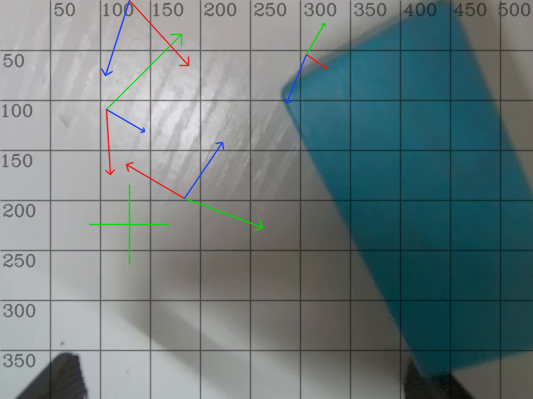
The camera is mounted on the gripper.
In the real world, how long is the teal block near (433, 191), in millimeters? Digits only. 65
